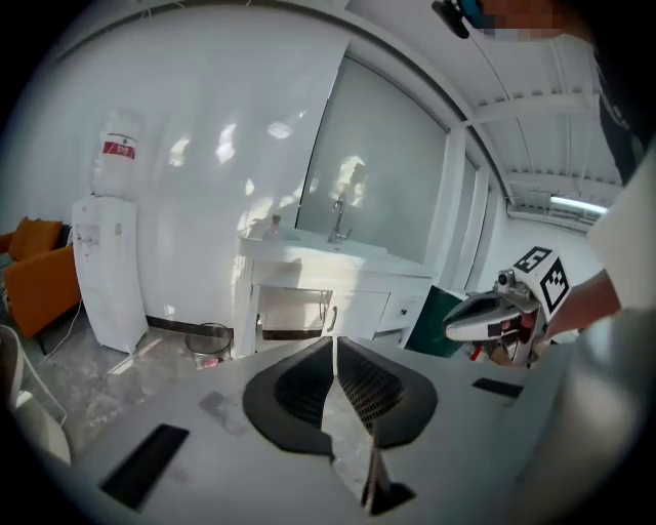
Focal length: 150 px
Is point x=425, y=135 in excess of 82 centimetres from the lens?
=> yes
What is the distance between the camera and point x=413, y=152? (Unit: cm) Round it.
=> Point x=413, y=152 sits about 128 centimetres away.
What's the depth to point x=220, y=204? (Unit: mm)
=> 723 millimetres or so.
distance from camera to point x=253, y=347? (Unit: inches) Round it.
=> 20 inches from the camera.
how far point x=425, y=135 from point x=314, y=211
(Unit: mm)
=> Just about 1603 millimetres.
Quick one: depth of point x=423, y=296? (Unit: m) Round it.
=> That's 0.82 metres.
